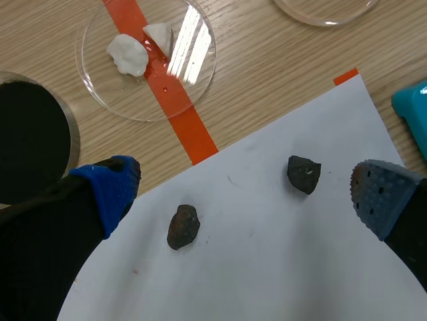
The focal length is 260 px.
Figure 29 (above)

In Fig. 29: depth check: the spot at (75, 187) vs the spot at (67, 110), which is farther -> The spot at (67, 110).
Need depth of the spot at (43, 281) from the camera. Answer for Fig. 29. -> 6.6 centimetres.
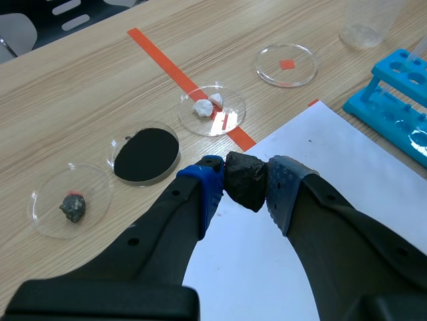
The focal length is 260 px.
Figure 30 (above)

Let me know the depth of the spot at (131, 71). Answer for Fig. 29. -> 16.8 centimetres.
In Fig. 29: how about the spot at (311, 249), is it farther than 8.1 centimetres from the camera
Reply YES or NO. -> YES.
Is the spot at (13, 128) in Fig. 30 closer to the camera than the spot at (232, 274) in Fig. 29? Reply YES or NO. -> NO.
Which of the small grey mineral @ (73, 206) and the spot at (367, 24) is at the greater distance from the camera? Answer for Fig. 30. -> The spot at (367, 24).
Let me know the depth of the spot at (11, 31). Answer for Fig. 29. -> 17.3 centimetres.
